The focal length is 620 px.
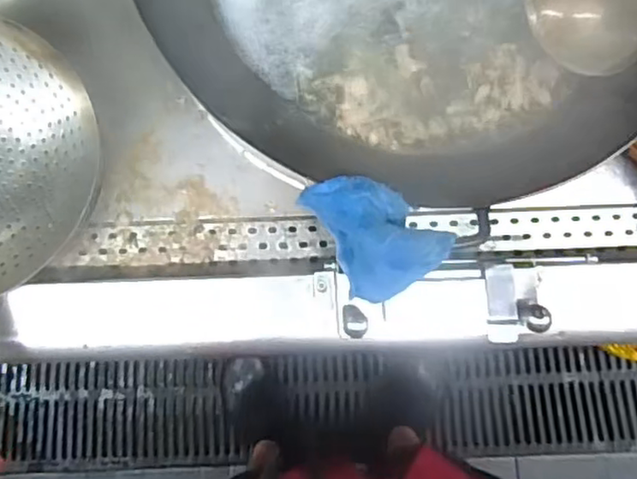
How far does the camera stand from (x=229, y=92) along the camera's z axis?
489mm

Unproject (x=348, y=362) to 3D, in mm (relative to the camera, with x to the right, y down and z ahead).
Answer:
(60, 258, 1448)

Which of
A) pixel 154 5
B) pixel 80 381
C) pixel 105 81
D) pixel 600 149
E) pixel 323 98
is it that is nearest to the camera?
pixel 154 5

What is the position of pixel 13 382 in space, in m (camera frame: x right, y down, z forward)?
(-0.655, 0.299, 1.344)

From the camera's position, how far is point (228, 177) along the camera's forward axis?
2.247 ft

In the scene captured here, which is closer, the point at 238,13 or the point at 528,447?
the point at 238,13

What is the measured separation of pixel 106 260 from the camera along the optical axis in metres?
0.68

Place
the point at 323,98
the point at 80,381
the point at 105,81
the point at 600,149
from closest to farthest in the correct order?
1. the point at 600,149
2. the point at 323,98
3. the point at 105,81
4. the point at 80,381

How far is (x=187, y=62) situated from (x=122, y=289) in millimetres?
954

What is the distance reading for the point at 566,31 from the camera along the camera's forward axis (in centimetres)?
57.6

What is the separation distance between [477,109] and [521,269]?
15.3 centimetres

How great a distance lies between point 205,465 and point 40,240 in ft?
3.05

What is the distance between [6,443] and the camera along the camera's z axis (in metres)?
1.34

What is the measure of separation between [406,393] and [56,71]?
1.07 meters

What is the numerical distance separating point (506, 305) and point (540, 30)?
259 mm

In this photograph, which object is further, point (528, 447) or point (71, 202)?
point (528, 447)

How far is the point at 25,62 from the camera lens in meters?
0.62

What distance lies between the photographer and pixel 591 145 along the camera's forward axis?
52.5cm

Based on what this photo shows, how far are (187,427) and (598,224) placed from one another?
1.02m

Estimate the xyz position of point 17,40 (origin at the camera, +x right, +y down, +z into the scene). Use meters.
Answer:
(-0.315, -0.206, 0.597)

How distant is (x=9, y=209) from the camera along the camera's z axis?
657 mm

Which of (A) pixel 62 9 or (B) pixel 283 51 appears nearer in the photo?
(B) pixel 283 51

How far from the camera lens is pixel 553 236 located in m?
0.71
